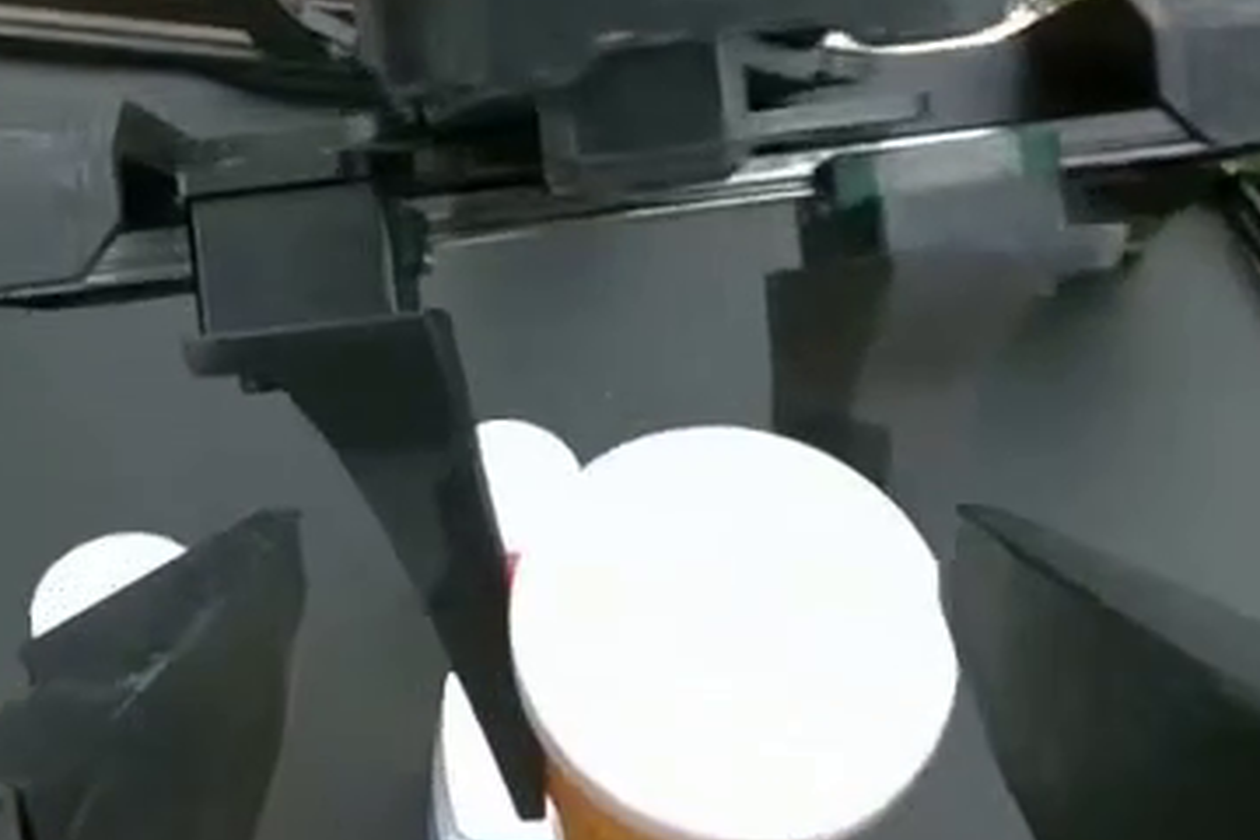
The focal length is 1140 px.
> How much distance separates the camera from the white cap @ [736, 663] in centimeters? Format: JSON
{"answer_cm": 11.1}
> Find the true width of the white cap @ [736, 663]. In centimeters, please. Format: JSON
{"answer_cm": 4.2}
